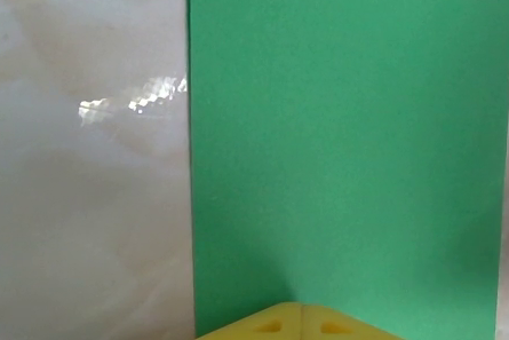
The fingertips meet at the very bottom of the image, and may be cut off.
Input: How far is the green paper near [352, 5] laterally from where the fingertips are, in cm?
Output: Right by 1.0 cm
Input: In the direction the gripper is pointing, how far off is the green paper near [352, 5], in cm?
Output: About 3.0 cm
